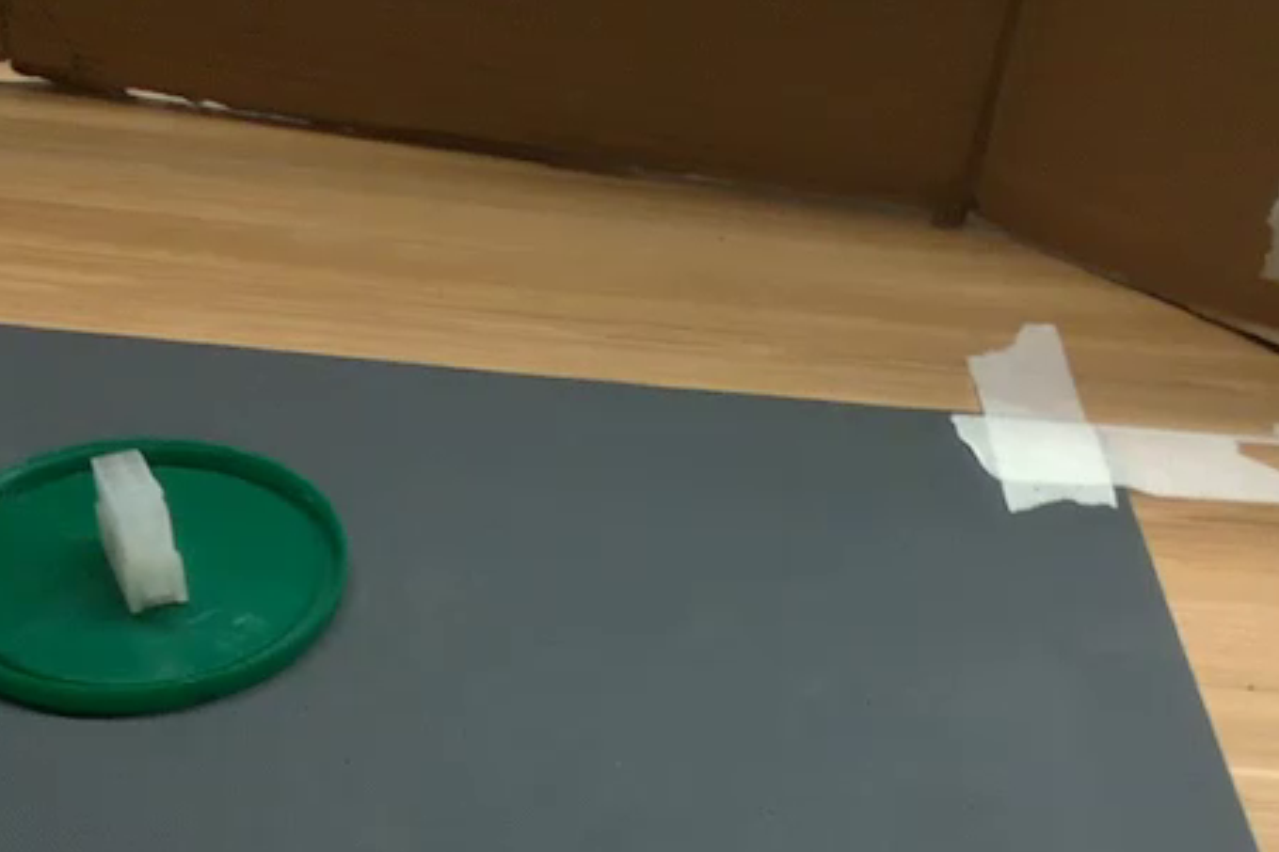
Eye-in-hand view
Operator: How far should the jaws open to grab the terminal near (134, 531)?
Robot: About 1.4cm
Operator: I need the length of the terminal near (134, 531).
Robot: About 3.5cm
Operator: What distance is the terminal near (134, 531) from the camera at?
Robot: About 35.6cm
